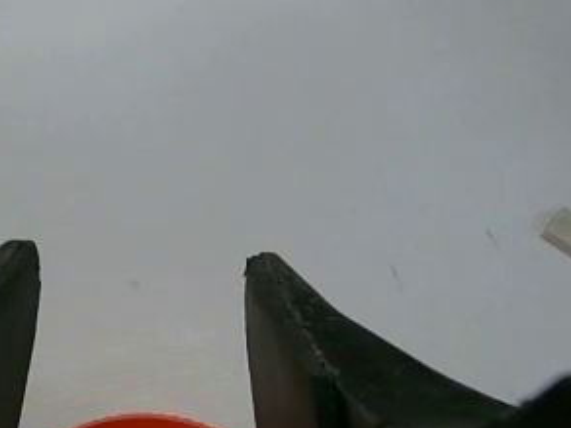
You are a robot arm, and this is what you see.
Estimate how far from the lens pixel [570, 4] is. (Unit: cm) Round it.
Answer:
57 cm
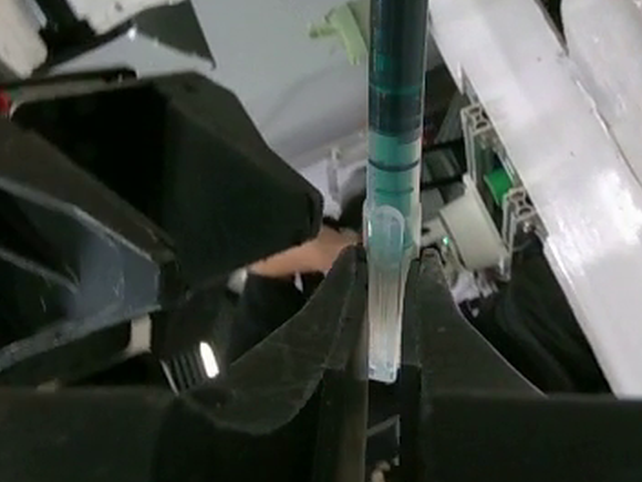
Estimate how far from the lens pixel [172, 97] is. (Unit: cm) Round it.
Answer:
21 cm
